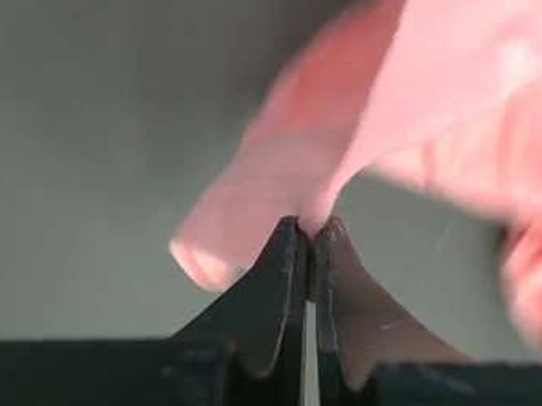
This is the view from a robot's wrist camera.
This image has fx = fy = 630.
**Give the 3D distance separating the spot at pixel (121,172) and the spot at pixel (392,214). Give it in inches.**
About 6.7 inches.

**What's the 3D distance the spot at pixel (417,252) to the spot at pixel (201,395)? Give it in inches.**
About 15.4 inches.

**closer to camera: the spot at pixel (392,214) or the spot at pixel (44,15)?**
The spot at pixel (44,15).

**The spot at pixel (201,395) is how far from the camera? Give it in inches.**
About 1.4 inches.

**In this picture, how far from the camera is the spot at pixel (121,172)? Give it in inches.**
About 13.5 inches.

**What distance separates the spot at pixel (533,310) from the camera? Give it in inches.**
About 17.4 inches.

**In this picture, how far from the camera is the spot at pixel (351,294)? Give it in inches.**
About 3.8 inches.

**Work out how far the spot at pixel (351,294) is from the spot at pixel (44,15). Give it in inches.**
About 10.8 inches.

